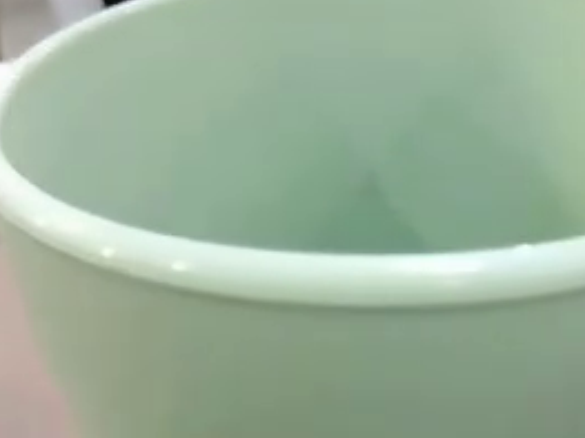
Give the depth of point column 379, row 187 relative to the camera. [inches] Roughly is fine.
5
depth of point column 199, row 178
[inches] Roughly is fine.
5
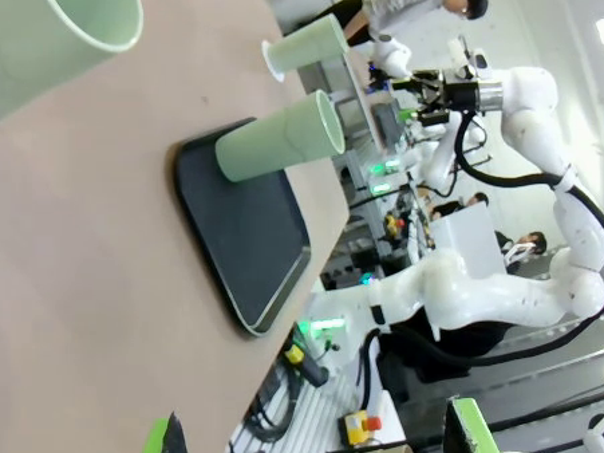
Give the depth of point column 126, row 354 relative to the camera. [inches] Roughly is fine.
15
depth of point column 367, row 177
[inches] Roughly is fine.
103
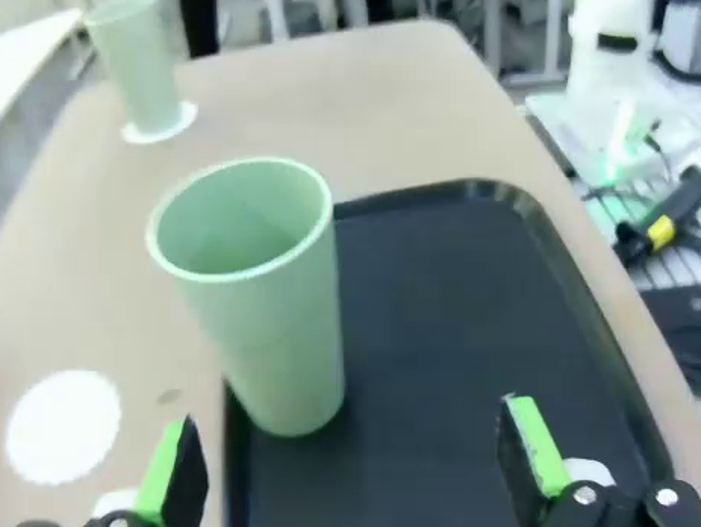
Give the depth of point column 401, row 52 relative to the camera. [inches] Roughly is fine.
28
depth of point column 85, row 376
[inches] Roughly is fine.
15
